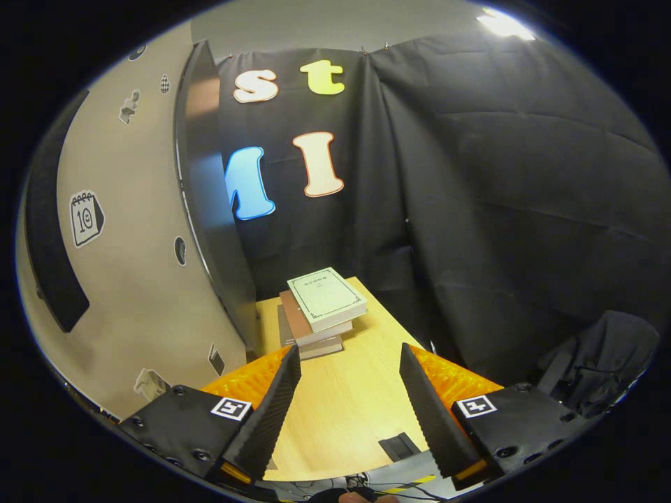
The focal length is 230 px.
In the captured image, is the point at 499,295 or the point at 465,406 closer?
the point at 465,406

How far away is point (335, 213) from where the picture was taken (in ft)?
3.04

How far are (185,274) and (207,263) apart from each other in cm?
7.7

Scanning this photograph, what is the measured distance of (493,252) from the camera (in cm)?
60.7

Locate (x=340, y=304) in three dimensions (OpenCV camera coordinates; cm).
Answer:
(1.3, 16.2, 58.8)

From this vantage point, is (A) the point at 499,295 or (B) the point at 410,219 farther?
(B) the point at 410,219

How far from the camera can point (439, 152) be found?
0.66m

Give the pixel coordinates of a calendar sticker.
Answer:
(86,218)

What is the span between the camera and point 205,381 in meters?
0.21

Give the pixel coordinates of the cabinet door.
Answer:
(130, 279)

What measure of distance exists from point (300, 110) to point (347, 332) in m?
0.98

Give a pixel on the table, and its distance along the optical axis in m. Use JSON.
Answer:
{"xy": [347, 412], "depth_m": 0.375}

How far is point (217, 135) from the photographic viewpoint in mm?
504

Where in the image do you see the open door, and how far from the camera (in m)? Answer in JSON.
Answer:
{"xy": [210, 209], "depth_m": 0.414}

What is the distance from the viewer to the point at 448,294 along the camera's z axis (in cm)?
75.6

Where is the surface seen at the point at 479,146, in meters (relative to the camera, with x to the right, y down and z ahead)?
(0.461, -0.395, 0.538)

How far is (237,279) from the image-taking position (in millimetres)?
517

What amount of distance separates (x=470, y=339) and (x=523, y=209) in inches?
23.36

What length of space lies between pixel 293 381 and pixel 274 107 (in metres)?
0.99

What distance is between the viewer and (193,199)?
0.31m

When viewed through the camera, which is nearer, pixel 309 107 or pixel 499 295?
pixel 499 295
